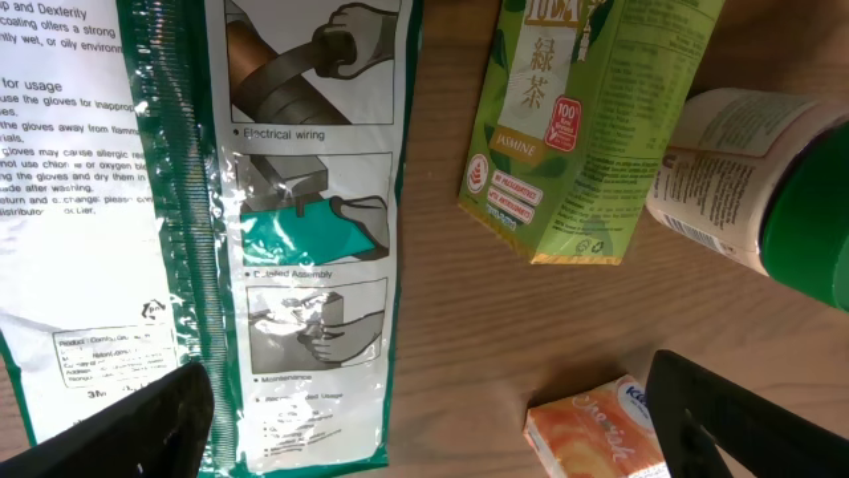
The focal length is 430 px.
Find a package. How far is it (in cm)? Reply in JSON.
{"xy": [593, 60], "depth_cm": 11.6}
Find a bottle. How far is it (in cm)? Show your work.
Location: (750, 190)
Edges: (743, 264), (811, 100)
Span in pixels = sqrt((811 - 743)^2 + (264 - 100)^2) = 178 px
Real span: about 6.2 cm
Depth = focal length * real span / span in pixels = 430 * 6.2 / 178 = 15.0 cm
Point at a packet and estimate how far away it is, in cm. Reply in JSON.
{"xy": [272, 80], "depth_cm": 12.5}
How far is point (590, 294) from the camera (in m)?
0.226
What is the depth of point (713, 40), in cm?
18.4
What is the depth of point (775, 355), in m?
0.313
